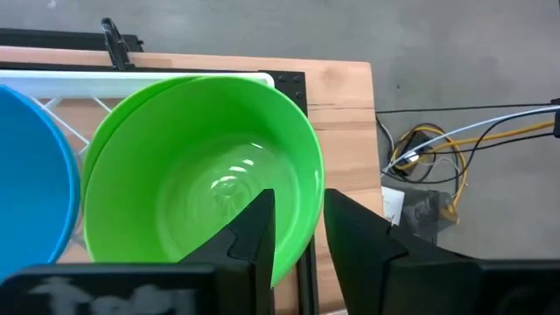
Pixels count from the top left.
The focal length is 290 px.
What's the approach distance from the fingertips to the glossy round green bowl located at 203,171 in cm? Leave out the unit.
6.6
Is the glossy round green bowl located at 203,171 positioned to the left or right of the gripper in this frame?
left
